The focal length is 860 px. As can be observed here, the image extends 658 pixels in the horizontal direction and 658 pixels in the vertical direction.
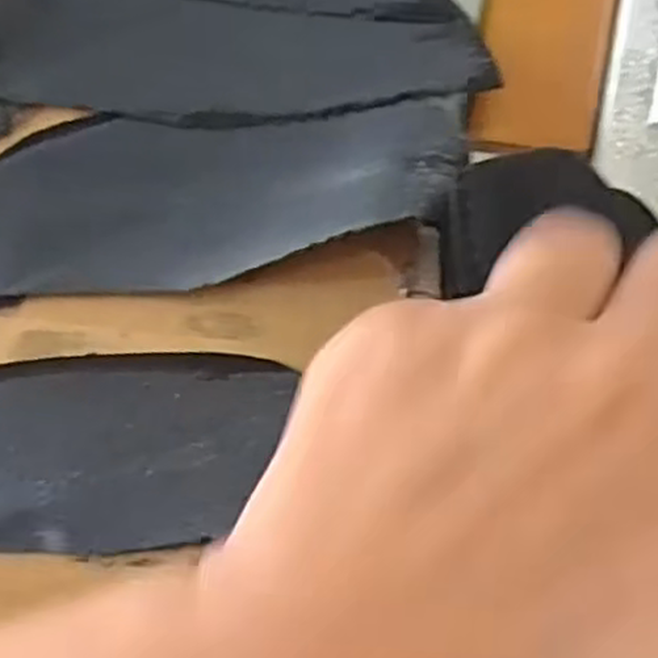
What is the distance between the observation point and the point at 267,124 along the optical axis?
0.731 feet

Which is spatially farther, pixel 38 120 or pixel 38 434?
pixel 38 120

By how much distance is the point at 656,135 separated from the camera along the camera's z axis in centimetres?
20.6

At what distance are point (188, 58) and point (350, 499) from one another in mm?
160

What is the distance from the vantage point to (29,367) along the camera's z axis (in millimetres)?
218

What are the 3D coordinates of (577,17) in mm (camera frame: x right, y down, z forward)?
(61, -73, 221)

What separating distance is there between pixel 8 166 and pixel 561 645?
0.192 meters

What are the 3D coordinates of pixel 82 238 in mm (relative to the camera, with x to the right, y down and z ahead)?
(-60, -20, 222)

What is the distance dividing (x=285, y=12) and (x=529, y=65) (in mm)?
63

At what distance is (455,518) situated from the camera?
10.0 cm

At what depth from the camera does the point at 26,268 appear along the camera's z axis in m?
0.224

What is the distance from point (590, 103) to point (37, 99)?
0.452 ft

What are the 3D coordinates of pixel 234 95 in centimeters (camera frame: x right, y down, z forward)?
(-2.3, -5.6, 22.8)

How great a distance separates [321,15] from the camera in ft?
0.760

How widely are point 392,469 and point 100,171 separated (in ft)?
0.486

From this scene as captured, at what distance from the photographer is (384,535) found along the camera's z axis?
10.1cm

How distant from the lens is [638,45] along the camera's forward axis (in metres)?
0.212

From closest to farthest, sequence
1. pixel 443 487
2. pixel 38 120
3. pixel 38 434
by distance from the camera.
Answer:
1. pixel 443 487
2. pixel 38 434
3. pixel 38 120

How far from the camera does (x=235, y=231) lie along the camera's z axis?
0.211m

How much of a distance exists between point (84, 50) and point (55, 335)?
74 millimetres

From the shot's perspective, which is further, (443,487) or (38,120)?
(38,120)

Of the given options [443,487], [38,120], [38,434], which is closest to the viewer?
[443,487]
